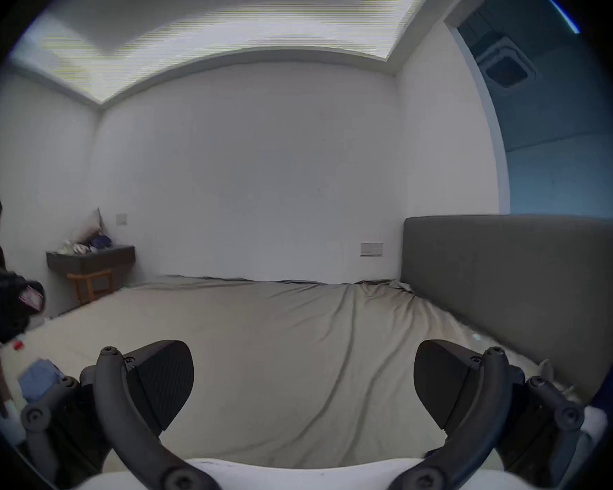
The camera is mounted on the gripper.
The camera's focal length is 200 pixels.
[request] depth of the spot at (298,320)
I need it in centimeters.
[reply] ~82.8 cm
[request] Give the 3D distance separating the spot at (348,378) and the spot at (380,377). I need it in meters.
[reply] ~0.094 m
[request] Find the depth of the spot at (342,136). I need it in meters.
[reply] ~1.335 m
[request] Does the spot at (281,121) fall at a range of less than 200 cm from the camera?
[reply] Yes
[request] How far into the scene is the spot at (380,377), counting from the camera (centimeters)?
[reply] ~45.4 cm
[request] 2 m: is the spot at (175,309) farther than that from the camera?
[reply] No
